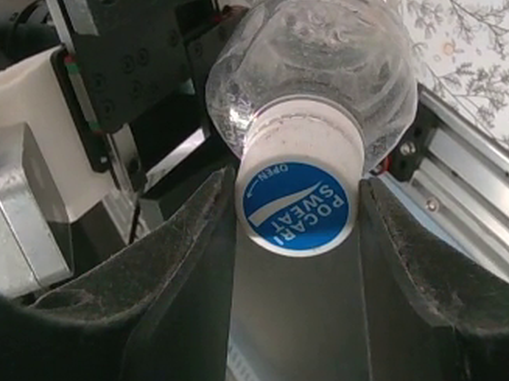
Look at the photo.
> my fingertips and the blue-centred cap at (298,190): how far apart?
About 0.9 centimeters from the blue-centred cap at (298,190).
